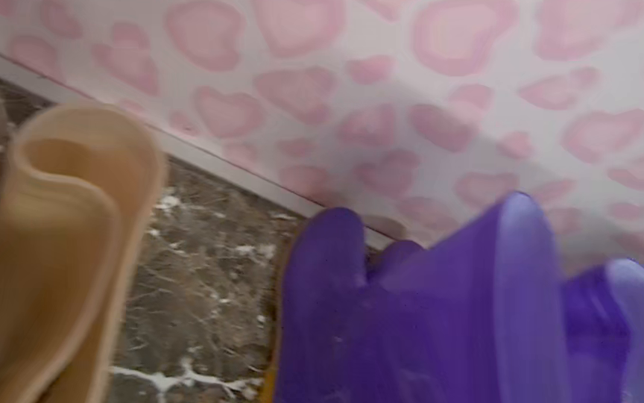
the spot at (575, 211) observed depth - 55.6 centimeters.
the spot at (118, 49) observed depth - 43.7 centimeters.
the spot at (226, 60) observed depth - 43.6 centimeters.
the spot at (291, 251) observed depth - 51.5 centimeters.
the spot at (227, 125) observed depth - 50.6 centimeters.
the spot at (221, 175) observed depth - 52.9 centimeters.
